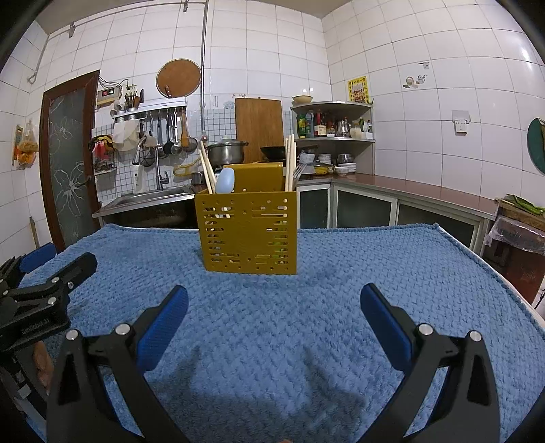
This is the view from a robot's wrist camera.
- how much farther is point (226,203) compared to point (390,374)
Reply in plain English.
- The difference in camera distance, point (226,203) minus point (390,374), is 15.9 cm.
- For this image, determine the depth of point (421,269). Reply in plain English.
- The depth at point (421,269) is 29.5 cm.
- So how far away from us is point (246,345) in this picture? Reply in plain English.
- Measured from the camera, point (246,345) is 19.1 cm away.
- What's the distance from my viewpoint to point (320,97)? Reply in plain English.
- Point (320,97) lies at roughly 184.2 cm from the camera.
- Point (246,345) is how far from point (320,97)? Reply in plain English.
- The Euclidean distance from point (320,97) to point (246,345) measures 224.5 cm.
- Along the viewing direction, how far away is point (224,335)? Reply in plain English.
- Point (224,335) has a depth from the camera of 20.2 cm.
- In this picture, how far from the camera is point (230,78)? Reply in plain English.
- In camera coordinates, point (230,78) has a depth of 143.4 cm.
